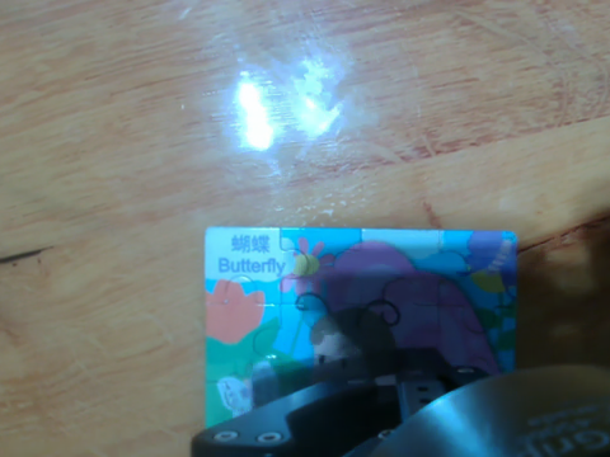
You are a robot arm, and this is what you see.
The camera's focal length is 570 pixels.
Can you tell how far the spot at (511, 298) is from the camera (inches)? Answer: Approximately 8.8 in
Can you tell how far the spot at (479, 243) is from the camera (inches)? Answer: Approximately 8.8 in
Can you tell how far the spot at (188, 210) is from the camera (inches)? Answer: Approximately 8.8 in
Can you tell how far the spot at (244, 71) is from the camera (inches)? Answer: Approximately 8.7 in
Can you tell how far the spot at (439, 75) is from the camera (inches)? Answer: Approximately 8.7 in
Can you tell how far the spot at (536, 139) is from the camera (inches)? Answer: Approximately 8.7 in
